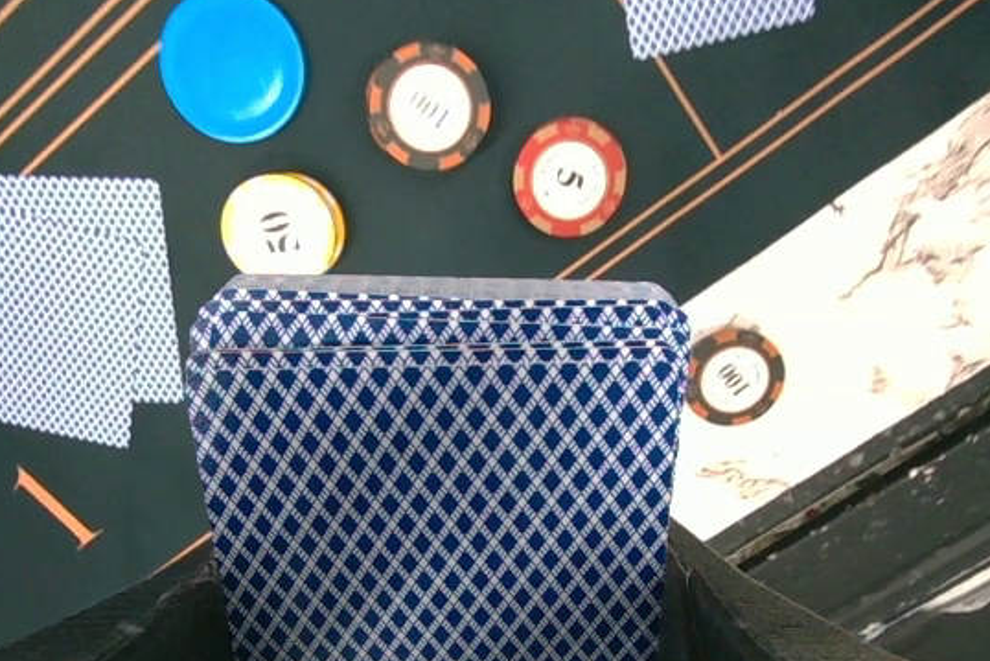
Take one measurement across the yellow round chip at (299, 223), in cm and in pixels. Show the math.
Physical span ~ 4.4 cm
Edge pixels: (221, 223), (345, 223)
Span in pixels = 345 - 221 = 124 px
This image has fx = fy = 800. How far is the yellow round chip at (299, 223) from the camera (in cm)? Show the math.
Distance = focal length * physical span / span in pixels = 800 * 4.4 / 124 = 28.4 cm
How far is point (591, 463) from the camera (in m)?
0.10
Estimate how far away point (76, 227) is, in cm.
29.9
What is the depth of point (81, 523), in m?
0.35
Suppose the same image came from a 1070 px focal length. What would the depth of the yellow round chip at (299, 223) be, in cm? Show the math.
Distance = focal length * physical span / span in pixels = 1070 * 4.4 / 124 = 38.0 cm
